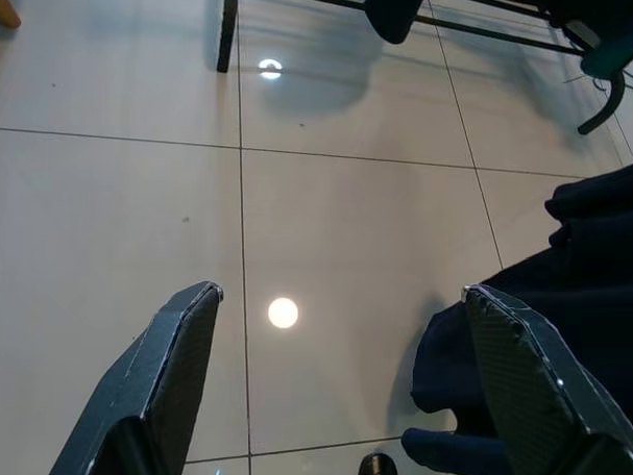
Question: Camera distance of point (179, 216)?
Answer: Looks like 31 in.

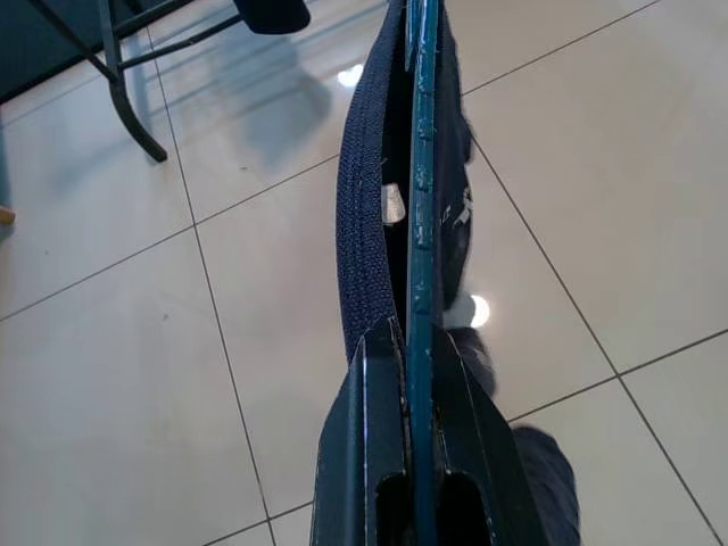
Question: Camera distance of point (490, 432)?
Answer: Looks like 3 in.

